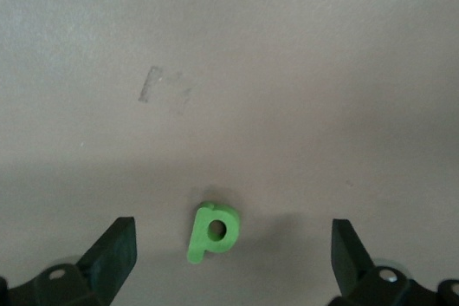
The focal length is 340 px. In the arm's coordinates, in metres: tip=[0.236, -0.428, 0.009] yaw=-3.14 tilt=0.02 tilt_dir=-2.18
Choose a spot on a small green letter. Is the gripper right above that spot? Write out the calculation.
Small green letter: pixel (211, 231)
Where the gripper would land: (234, 230)
Gap right in the image ≈ -0.013 m
Gap up in the image ≈ -0.003 m
Image right, in the arm's axes = (cos(yaw), sin(yaw)) = (cos(-3.14), sin(-3.14)) = (-1.000, -0.002)
Image up, in the arm's axes = (-sin(yaw), cos(yaw)) = (0.002, -1.000)
Move = gap right × image right + gap up × image up = -0.013 × (-1.000, -0.002) + (-0.003) × (0.002, -1.000) = (0.013, 0.003) m
New position = tip + move = (0.236, -0.428) + (0.013, 0.003) = (0.249, -0.425) m
Distance to move = √(0.013² + 0.003²) = 0.013 m
Lined up (within 0.02 m)? 0.013 < 0.02, so yes
